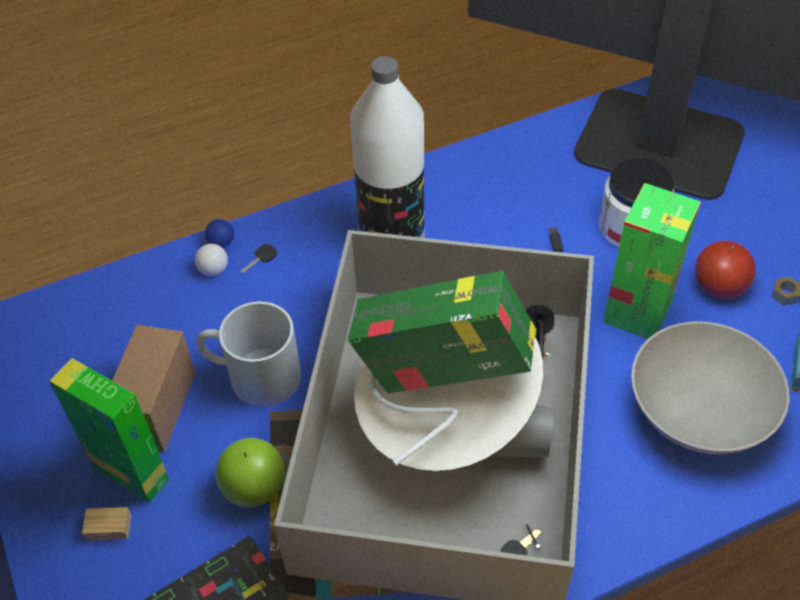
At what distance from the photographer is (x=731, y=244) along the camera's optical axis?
135.7 centimetres

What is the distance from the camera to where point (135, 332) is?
49.94 inches

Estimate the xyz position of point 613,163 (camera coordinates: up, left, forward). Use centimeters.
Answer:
(19.5, -30.6, 153.1)

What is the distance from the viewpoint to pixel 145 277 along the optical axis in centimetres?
143.3

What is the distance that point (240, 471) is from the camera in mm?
1172

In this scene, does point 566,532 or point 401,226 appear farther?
point 401,226

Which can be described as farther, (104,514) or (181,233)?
(181,233)

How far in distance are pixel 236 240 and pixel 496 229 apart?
358 mm

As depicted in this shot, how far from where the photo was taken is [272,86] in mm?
2894

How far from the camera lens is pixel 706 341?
130.6cm

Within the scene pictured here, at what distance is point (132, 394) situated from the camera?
109.9 cm

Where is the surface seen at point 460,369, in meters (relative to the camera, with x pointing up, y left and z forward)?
(-0.075, -0.065, 1.153)

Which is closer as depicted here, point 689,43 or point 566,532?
point 566,532

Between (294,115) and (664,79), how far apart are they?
1533mm

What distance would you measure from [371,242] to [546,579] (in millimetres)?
467

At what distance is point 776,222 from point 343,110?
1566 millimetres

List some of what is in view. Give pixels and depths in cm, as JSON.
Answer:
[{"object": "ball", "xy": [211, 260], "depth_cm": 140.0}, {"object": "mug", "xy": [257, 341], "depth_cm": 133.8}]

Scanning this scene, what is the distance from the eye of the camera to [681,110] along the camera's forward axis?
4.807ft
